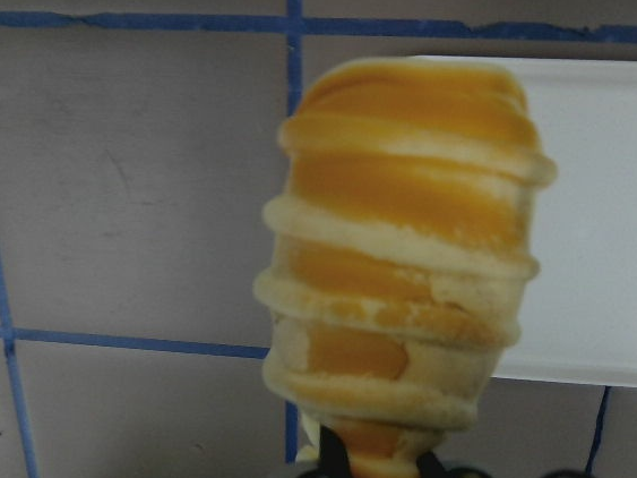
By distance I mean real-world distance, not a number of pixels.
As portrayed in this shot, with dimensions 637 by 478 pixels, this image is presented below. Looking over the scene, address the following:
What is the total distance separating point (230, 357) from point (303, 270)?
1.037 ft

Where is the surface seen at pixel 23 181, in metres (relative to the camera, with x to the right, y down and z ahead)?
(-0.218, -0.042, 0.392)

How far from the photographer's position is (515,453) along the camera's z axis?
41.3 cm

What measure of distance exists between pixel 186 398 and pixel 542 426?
286mm

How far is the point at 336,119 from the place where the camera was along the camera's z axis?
119 mm

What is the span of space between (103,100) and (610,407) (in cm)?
43.2

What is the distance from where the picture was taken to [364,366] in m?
0.113

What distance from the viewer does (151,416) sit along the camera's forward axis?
44.4 cm

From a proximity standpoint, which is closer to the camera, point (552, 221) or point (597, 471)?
point (552, 221)

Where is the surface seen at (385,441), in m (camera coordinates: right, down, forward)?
(0.014, 0.043, 0.111)

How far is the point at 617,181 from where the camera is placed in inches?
13.49

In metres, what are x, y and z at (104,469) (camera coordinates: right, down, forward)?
(-0.192, 0.207, 0.468)

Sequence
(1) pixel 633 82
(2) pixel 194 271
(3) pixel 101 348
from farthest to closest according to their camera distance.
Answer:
(3) pixel 101 348, (2) pixel 194 271, (1) pixel 633 82

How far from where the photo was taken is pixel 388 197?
11.5 cm

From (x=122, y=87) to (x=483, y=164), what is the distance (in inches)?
12.27

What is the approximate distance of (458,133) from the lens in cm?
11.4

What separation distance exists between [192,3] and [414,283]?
0.295m

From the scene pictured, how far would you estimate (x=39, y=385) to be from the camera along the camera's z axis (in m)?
0.447

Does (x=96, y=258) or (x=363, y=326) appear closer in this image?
(x=363, y=326)

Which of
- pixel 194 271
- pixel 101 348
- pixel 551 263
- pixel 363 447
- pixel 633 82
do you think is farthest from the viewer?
pixel 101 348

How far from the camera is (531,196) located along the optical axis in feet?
0.409

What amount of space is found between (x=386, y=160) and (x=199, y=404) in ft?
1.222

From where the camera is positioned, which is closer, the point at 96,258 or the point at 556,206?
the point at 556,206
